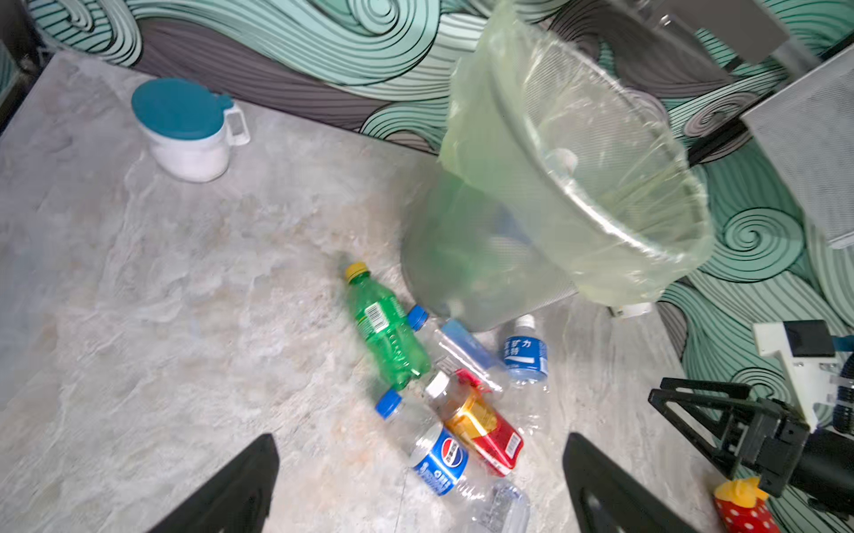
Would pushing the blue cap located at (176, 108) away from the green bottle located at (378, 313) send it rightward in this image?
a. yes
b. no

b

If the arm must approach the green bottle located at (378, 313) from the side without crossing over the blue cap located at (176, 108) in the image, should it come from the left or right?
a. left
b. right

b

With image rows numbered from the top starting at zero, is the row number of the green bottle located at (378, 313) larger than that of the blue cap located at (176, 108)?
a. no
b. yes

b

